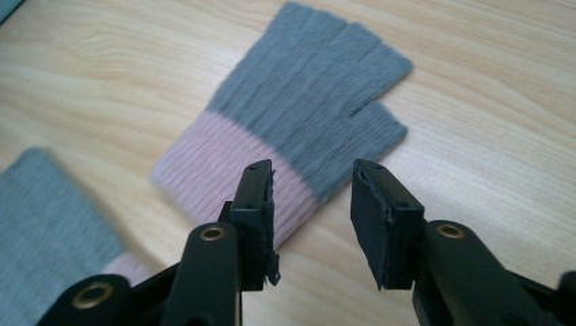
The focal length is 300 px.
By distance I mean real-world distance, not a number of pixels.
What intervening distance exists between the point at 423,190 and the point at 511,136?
0.186 feet

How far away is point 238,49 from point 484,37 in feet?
0.502

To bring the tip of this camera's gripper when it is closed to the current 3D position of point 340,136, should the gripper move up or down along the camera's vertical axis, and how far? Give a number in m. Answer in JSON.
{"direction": "up", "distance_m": 0.020}

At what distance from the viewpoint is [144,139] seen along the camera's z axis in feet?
0.603

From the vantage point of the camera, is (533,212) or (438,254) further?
(533,212)

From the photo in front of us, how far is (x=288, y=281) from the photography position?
14.7 cm

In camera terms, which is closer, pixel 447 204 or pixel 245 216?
pixel 245 216

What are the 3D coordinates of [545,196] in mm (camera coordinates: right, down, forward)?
(127, 17, 144)

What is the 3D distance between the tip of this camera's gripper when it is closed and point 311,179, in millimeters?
37

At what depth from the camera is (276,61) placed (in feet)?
0.583

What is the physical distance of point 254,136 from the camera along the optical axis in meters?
0.159

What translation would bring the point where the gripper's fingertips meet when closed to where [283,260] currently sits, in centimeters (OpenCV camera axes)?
(-1.1, 4.3, 3.8)

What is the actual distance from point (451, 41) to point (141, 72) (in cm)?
20.2

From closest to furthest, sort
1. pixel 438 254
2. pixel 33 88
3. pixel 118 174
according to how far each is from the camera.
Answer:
pixel 438 254
pixel 118 174
pixel 33 88

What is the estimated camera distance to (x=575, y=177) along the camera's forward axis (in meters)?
0.146

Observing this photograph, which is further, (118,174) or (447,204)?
(118,174)

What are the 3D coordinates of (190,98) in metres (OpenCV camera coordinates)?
(-0.062, -0.041, 0.190)

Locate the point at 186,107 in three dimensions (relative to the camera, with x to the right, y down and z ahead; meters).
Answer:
(-0.064, -0.035, 0.188)

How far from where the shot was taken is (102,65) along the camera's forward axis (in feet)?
0.683

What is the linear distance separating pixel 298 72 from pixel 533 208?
14.0cm

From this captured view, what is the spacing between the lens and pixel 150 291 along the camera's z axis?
6.2 cm

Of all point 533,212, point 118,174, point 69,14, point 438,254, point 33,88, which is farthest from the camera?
point 69,14

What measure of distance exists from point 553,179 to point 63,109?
0.294 m

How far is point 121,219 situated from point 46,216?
0.041 metres

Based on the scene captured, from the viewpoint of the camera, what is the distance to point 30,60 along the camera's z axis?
218 mm

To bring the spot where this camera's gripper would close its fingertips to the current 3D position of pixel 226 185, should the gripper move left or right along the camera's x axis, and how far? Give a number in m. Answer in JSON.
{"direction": "left", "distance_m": 0.040}

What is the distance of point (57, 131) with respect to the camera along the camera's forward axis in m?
0.194
